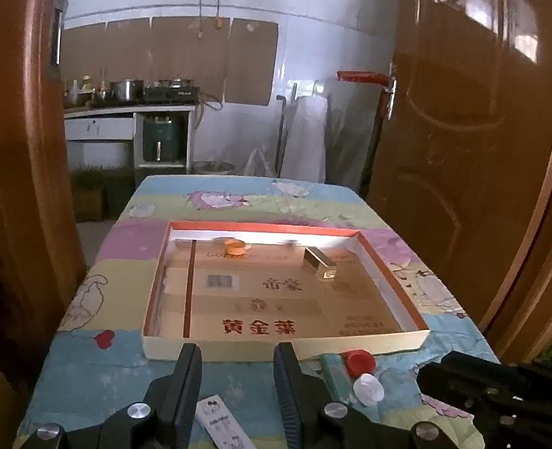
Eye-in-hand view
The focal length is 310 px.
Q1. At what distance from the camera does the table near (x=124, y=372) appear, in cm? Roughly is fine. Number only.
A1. 22

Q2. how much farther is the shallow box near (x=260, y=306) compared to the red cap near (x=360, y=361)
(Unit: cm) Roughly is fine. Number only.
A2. 6

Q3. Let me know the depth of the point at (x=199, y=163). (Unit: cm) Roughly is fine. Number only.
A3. 215

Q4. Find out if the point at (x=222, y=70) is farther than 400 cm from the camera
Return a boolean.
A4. False

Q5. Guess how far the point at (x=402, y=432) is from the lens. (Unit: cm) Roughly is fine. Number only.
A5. 7

